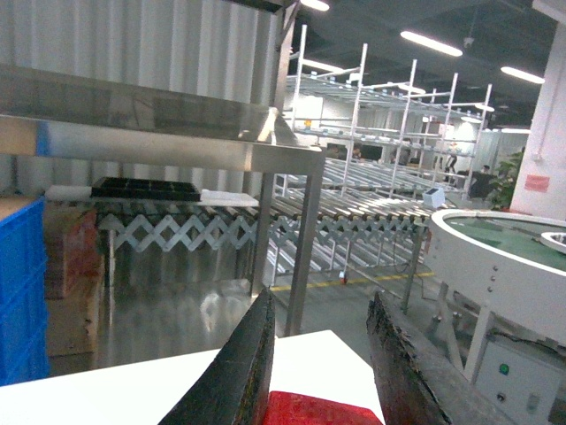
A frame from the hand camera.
How far is the surface at (42, 42) beyond the red block seen at (309, 410) as seen from the camera? Tell me briefly. -> Just about 1.68 metres.
